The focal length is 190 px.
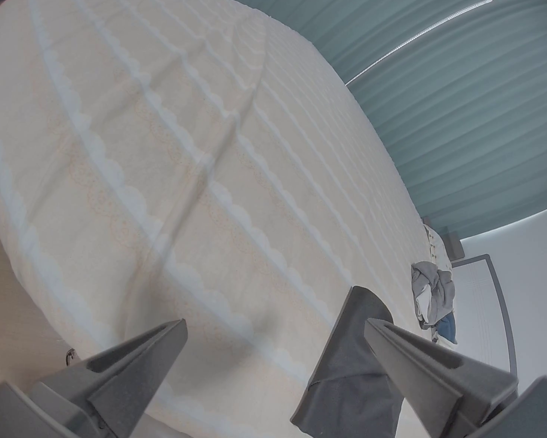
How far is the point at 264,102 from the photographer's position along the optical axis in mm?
289

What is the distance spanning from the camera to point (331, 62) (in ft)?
4.06

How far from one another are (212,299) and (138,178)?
0.361 ft

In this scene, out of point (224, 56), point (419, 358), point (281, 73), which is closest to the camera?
point (419, 358)

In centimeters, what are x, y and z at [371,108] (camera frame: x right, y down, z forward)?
(75.1, -86.7, 129.6)

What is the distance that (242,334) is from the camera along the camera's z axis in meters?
0.14

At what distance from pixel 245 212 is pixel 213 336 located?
115 millimetres

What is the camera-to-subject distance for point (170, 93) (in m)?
0.17

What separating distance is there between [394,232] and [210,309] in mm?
590

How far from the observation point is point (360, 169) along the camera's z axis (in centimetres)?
50.7

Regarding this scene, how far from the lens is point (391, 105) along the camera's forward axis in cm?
120.8

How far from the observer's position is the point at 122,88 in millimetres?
136

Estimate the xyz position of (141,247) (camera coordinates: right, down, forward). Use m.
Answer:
(-0.091, 0.019, 0.118)

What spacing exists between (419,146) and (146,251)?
178.2cm

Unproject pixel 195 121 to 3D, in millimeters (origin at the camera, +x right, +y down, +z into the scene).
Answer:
(-82, -103, 186)

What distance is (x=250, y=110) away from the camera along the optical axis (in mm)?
256

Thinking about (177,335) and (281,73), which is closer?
(177,335)

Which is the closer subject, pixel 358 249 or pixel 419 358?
pixel 419 358

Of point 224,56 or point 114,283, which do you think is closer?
point 114,283

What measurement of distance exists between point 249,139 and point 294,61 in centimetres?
47.4

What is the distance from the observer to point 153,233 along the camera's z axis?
0.415ft

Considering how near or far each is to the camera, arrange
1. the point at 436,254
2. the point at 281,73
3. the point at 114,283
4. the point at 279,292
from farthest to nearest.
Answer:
the point at 436,254
the point at 281,73
the point at 279,292
the point at 114,283

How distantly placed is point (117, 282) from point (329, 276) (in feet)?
0.76
